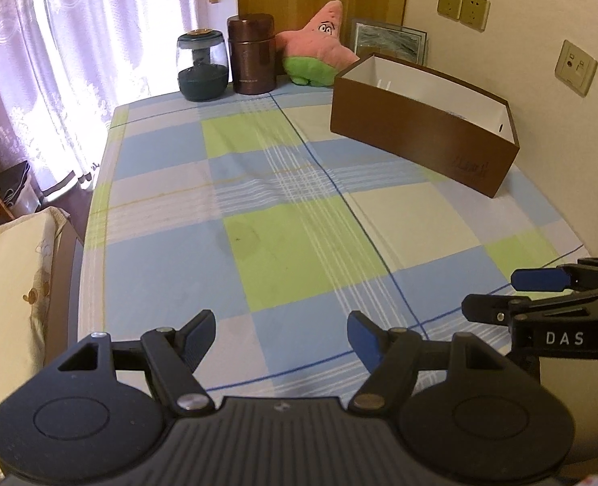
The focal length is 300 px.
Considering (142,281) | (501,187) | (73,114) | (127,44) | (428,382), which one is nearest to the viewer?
(428,382)

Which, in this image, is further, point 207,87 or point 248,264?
point 207,87

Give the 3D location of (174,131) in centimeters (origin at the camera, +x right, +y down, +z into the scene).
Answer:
(-24.4, -22.1, 53.2)

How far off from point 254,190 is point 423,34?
67.1 cm

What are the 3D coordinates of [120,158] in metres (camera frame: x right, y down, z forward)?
(-0.332, -0.159, 0.477)

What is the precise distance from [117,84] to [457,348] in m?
1.70

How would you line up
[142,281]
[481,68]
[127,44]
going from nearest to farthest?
[142,281], [481,68], [127,44]

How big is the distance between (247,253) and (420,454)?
33.4cm

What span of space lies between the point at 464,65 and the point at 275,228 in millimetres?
651

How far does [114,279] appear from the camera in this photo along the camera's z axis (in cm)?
32.5

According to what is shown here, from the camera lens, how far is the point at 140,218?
0.39 metres

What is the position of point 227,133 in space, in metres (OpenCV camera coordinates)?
(-0.134, -0.209, 0.533)

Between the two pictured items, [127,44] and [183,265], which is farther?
[127,44]

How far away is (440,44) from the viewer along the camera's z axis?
24.37 inches

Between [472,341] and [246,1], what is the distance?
30.65 inches

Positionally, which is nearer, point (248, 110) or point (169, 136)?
point (169, 136)

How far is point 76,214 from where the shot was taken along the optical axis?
1.36 m

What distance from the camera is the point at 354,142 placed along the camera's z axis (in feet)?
1.75

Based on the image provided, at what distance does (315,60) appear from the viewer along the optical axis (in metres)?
0.61

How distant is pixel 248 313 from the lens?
0.32m

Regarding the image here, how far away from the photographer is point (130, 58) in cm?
112.0

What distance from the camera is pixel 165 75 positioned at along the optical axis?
1278mm

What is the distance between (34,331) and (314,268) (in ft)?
2.34
